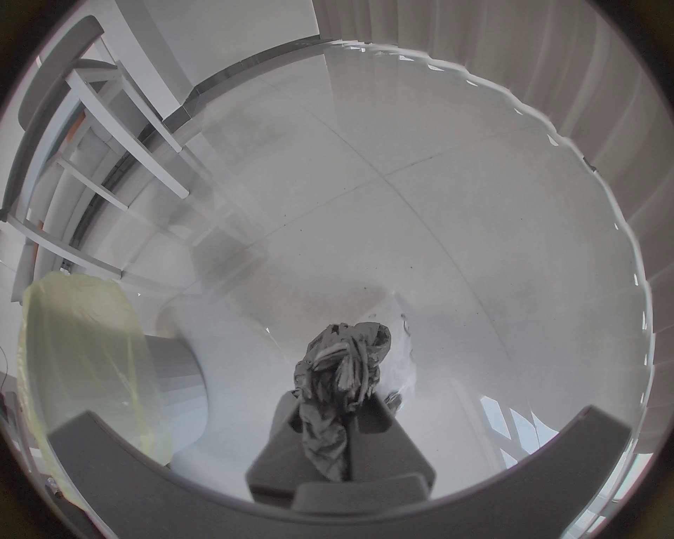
Prompt: What distance separates the point at (261,107) from the camera?
Response: 17.9 in

Prompt: What distance separates the point at (441,411) from the camera?
Response: 6.4 in

Prompt: What distance separates the point at (458,319) from the camera?
Response: 7.6 in

Prompt: What distance separates the point at (316,311) from the camera?
Response: 8.8 in

